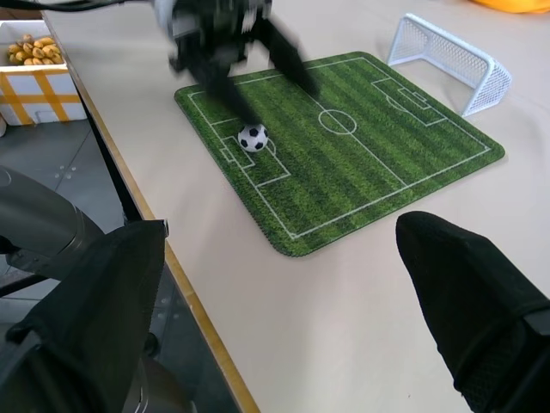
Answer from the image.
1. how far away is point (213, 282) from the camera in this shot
198 mm
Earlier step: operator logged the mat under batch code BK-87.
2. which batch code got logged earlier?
BK-87
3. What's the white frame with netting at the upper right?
A toy soccer goal
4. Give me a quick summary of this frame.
A wrist or gripper camera looks down at a pale table holding a miniature soccer set, with a blurry dark gripper reaching over it.
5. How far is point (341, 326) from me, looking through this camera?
186 mm
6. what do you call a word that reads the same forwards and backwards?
It's called a palindrome.
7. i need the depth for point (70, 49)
353 mm
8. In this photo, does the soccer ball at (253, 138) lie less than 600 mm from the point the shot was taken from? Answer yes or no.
yes
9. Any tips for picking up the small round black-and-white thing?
Close the fingers gently around its middle from both sides so it doesn't roll away.
